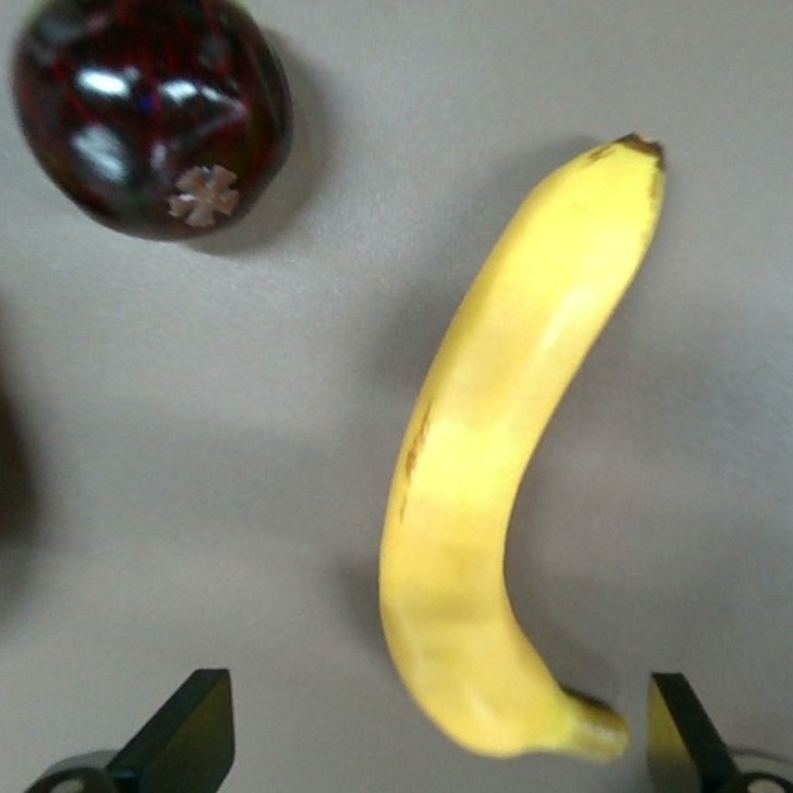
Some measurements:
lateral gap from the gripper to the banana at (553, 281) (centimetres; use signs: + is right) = 2.8
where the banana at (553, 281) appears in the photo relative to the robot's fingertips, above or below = above
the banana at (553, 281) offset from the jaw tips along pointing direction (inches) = 0.9
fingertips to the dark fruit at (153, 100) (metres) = 0.151
